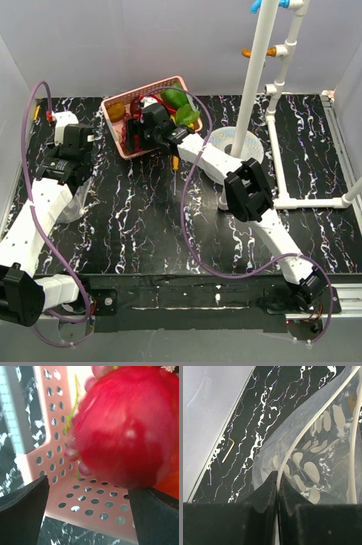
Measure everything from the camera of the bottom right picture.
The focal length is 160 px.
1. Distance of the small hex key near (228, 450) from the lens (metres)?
0.405 metres
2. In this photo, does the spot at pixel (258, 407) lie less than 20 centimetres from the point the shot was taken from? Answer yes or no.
no
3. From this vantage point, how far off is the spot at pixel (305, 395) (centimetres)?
35.3 centimetres
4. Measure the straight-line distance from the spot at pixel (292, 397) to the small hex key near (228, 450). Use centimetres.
19.7 centimetres
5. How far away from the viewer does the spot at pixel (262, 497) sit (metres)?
0.087 metres
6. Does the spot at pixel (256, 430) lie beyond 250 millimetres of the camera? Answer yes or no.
yes
